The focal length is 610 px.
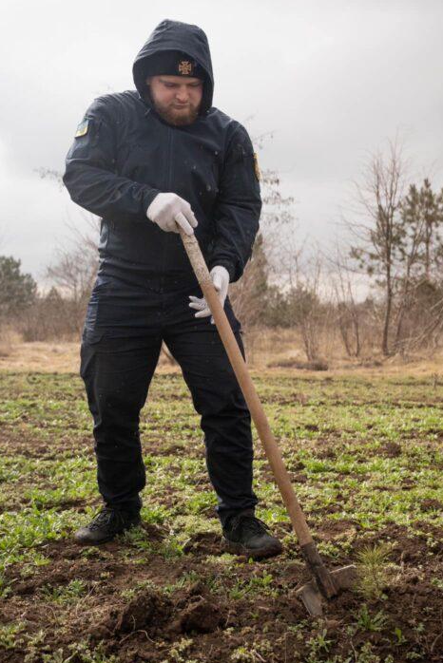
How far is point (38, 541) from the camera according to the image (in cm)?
329

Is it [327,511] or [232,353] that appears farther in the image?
[327,511]

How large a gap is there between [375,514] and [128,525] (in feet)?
4.77

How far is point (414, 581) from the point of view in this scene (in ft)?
8.56

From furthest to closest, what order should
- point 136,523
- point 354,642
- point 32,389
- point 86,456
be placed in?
point 32,389, point 86,456, point 136,523, point 354,642

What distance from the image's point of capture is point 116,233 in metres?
3.10

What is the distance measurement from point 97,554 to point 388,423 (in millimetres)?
4428

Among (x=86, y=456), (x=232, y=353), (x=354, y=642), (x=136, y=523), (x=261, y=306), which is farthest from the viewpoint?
(x=261, y=306)

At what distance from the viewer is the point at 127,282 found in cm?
309

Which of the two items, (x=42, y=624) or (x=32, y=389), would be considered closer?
(x=42, y=624)

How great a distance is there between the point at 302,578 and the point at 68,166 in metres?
2.22

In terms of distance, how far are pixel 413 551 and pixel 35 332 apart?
29611 millimetres

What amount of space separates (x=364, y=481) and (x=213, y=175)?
2529 millimetres

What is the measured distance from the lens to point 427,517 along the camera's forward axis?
3527 mm

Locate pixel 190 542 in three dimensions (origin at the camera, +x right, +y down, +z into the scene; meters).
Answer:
(-0.16, 1.11, 3.19)

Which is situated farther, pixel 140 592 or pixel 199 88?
pixel 199 88

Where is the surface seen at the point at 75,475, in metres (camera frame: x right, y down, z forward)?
(-1.10, 1.09, 4.66)

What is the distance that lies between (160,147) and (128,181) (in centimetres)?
31

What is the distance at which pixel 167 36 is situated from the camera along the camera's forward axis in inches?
119

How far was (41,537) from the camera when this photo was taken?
3345 mm

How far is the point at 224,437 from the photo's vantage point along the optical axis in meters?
3.05

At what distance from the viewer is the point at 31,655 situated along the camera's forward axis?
2185 mm

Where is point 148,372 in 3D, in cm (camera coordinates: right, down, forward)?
(-38, 21, 318)
